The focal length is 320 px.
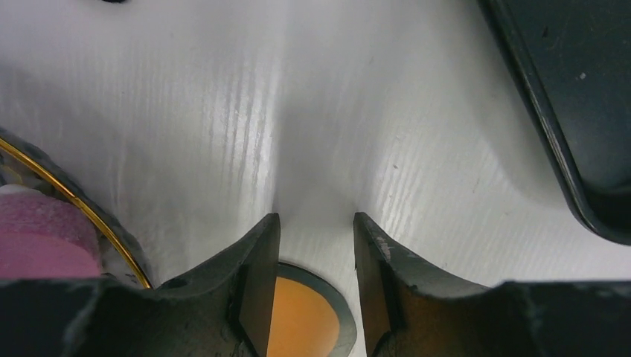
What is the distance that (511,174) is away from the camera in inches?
5.60

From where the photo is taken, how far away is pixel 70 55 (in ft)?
0.42

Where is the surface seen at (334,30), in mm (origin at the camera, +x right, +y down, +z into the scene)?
(5, -58, 124)

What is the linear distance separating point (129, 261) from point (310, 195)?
0.291 ft

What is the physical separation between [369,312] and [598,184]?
0.396 feet

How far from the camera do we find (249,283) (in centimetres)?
8.1

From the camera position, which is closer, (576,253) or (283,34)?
(283,34)

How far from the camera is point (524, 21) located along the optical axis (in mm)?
122

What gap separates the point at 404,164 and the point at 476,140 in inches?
1.26

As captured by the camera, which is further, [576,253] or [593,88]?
[576,253]

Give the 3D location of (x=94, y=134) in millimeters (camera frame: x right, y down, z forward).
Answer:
(-97, -19, 137)

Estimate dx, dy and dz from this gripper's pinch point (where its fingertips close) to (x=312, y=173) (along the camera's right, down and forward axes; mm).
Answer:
(-2, -21, -7)

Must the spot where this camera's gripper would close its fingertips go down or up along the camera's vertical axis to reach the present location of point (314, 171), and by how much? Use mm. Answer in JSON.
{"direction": "up", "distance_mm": 22}

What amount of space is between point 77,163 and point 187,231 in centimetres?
5.6

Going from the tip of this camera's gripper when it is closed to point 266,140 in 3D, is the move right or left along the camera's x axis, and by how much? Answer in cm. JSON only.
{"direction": "left", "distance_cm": 2.1}

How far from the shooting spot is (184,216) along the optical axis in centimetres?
14.9

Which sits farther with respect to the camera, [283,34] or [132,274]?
[132,274]

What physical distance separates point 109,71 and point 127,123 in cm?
2.1

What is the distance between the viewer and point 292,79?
13.0cm

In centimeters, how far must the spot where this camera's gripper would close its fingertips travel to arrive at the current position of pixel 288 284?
3.8

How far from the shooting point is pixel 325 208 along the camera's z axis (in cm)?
14.8

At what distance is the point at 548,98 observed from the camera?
123mm

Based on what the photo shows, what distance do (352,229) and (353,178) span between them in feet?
0.08

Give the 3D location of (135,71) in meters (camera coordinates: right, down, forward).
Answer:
(-0.075, -0.044, 0.129)

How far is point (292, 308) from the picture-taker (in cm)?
16.4
